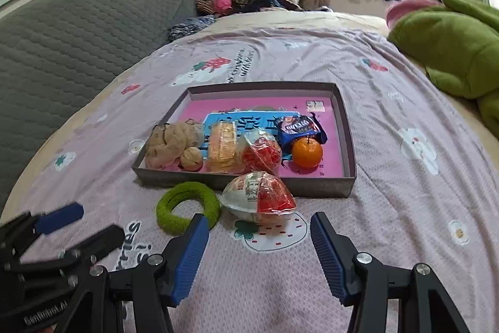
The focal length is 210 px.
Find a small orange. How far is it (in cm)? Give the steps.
Position in the image: (306, 150)
Opposite edges: (291, 152), (322, 152)
Size in the image = 322 - 291 = 31 px
Real size ≈ 3.8 cm
Distance = focal length · real size / size in the image = 210 · 3.8 / 31 = 25.7 cm
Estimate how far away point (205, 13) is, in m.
1.362
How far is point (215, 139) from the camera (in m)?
0.284
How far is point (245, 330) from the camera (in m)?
0.138
